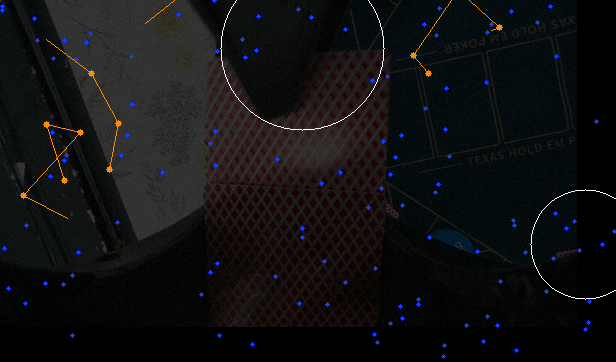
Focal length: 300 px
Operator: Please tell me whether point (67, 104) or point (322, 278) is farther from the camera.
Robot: point (67, 104)
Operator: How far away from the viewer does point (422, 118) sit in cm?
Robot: 28.1 cm
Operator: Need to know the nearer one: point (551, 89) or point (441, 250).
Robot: point (441, 250)
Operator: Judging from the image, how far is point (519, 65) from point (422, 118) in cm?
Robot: 10.1 cm
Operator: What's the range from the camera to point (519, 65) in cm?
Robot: 27.3 cm
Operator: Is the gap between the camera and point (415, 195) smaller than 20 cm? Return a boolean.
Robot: false
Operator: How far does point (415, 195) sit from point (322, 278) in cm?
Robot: 21.4 cm
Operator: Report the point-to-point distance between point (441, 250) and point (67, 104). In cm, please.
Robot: 36.8 cm
